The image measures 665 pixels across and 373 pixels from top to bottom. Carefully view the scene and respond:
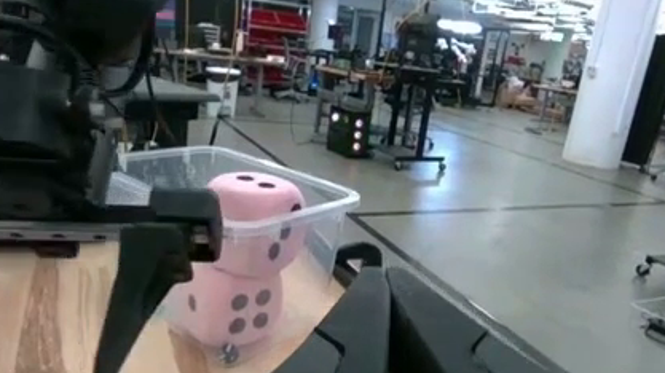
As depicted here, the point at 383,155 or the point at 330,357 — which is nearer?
the point at 330,357

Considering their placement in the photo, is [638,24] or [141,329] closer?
[141,329]

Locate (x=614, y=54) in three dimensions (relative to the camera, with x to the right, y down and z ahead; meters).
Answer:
(3.057, -1.422, 5.580)

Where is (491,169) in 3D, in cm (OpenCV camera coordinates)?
(166.2, -17.2, 537.8)

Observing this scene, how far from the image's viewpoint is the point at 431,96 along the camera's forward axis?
16.234 feet

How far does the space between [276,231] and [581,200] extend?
4878mm

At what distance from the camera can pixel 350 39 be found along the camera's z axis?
20.044 feet

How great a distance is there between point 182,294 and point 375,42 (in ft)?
19.339

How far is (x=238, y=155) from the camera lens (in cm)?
66.7

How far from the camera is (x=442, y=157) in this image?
16.847 ft

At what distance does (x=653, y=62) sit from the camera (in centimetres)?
583.5

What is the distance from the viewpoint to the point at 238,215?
460 mm

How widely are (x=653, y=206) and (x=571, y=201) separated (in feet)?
3.004

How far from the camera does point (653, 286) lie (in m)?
3.030

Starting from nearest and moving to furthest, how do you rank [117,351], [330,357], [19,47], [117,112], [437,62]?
1. [330,357]
2. [117,351]
3. [19,47]
4. [117,112]
5. [437,62]

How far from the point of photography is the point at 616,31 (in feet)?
18.133

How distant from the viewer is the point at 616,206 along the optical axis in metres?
4.707

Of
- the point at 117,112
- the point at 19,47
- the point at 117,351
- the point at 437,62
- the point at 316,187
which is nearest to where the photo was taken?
the point at 117,351

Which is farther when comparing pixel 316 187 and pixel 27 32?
pixel 316 187

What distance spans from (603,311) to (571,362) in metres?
0.642

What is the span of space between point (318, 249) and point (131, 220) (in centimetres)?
29.4

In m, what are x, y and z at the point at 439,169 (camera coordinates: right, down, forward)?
(1.052, -0.162, 5.089)

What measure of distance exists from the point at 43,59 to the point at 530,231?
3799mm
